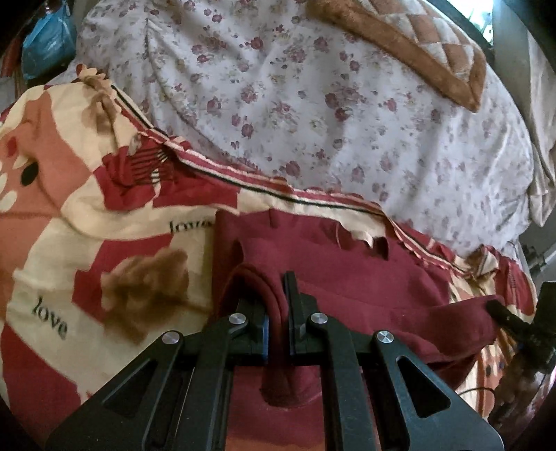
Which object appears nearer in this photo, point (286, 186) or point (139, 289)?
point (139, 289)

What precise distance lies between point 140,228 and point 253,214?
14.8 centimetres

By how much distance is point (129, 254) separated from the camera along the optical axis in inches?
8.02

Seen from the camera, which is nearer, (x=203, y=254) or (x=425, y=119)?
(x=203, y=254)

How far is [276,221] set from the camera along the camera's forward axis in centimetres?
27.3

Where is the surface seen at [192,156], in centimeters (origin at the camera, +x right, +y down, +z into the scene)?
(-12.3, -10.6, 29.1)

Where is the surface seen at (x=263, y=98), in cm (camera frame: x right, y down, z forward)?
(-1.8, -20.3, 29.5)

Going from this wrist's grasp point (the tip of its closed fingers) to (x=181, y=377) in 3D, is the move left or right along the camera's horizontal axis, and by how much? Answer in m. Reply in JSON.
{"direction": "left", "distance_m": 0.034}

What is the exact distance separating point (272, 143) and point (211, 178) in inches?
4.27

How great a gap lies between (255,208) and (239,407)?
0.251 metres

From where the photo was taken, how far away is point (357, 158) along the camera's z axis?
32.5 centimetres

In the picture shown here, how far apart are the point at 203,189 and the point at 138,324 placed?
8.15 inches

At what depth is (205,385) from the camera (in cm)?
4.7

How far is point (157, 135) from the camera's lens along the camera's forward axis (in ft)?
0.887

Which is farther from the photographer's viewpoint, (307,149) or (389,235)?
(389,235)

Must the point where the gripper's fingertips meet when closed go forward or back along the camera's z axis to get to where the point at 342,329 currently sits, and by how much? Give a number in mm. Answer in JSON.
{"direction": "back", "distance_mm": 58}

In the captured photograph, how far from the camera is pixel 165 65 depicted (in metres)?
0.252

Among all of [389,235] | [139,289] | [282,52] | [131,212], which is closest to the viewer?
[139,289]

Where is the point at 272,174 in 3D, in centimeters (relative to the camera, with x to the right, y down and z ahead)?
(-0.4, -8.5, 33.7)

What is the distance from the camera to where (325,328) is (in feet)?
0.243

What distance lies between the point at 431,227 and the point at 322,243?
0.289 m

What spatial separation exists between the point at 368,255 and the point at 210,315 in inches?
9.67

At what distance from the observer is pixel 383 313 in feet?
0.641

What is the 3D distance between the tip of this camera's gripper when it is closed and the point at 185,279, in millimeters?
114

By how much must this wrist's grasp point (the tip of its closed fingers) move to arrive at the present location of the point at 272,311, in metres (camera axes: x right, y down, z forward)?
(-0.001, 0.000, -0.045)

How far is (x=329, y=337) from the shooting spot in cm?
6.9

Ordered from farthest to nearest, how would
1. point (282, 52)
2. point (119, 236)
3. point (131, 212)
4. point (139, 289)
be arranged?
1. point (282, 52)
2. point (131, 212)
3. point (119, 236)
4. point (139, 289)
